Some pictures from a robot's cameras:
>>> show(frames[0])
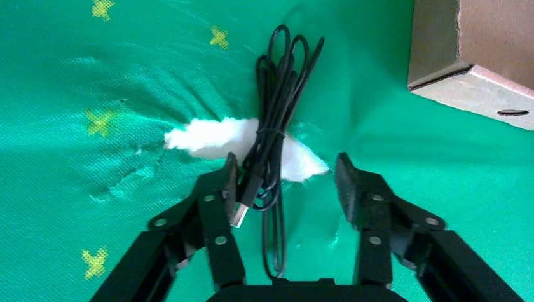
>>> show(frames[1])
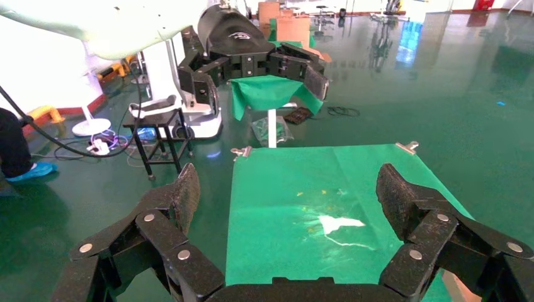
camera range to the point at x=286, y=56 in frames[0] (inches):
7.4
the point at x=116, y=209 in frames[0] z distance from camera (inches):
6.3
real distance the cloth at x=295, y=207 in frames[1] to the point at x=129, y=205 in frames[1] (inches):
54.9
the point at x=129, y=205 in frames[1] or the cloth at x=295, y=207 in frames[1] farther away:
point at x=129, y=205 in frames[1]
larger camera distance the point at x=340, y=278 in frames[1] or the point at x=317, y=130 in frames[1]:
point at x=317, y=130 in frames[1]
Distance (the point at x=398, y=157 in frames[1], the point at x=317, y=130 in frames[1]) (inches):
66.4
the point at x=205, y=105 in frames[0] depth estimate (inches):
7.0
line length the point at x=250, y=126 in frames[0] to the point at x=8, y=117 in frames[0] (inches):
5.2
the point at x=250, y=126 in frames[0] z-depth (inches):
7.3
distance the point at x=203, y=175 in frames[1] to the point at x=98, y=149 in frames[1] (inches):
38.1
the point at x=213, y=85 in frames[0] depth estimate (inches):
7.0
